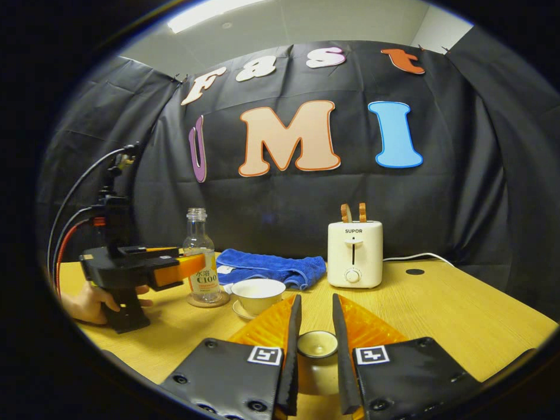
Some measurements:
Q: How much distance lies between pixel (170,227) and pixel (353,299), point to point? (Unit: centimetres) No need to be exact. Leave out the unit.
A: 99
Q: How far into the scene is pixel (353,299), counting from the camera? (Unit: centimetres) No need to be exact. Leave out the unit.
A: 33
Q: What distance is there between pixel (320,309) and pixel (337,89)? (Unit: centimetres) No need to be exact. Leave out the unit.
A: 83
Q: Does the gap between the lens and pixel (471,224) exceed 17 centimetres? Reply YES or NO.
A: YES.
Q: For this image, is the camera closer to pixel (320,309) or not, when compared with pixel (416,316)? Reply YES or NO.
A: NO.
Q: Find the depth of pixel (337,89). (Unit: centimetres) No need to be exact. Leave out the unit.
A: 59
